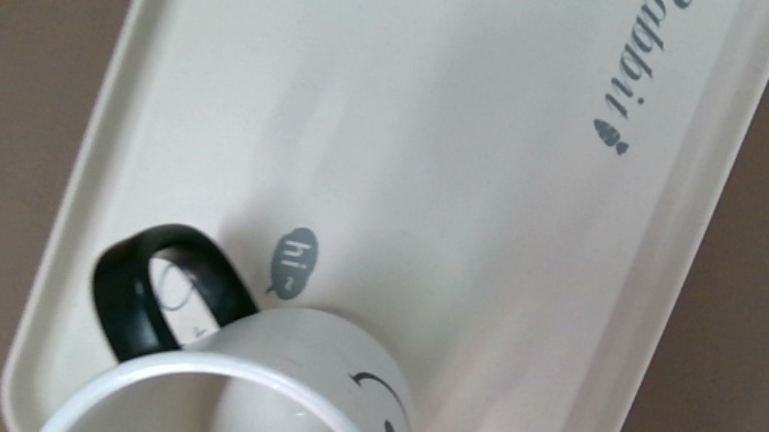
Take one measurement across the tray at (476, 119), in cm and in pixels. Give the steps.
True size ≈ 23.1 cm
Opposite edges: (106, 74), (684, 275)
Size in the image = √((684 − 106)² + (275 − 74)²) = 612 px
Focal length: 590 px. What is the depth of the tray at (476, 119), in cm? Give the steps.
Distance from the camera = focal length × true size / size in the image = 590 × 23.1 / 612 = 22.3 cm
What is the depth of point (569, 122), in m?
0.229
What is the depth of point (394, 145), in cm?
22.3
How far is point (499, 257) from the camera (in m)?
0.230
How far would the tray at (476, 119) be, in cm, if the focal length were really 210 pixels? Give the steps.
Distance from the camera = focal length × true size / size in the image = 210 × 23.1 / 612 = 7.9 cm
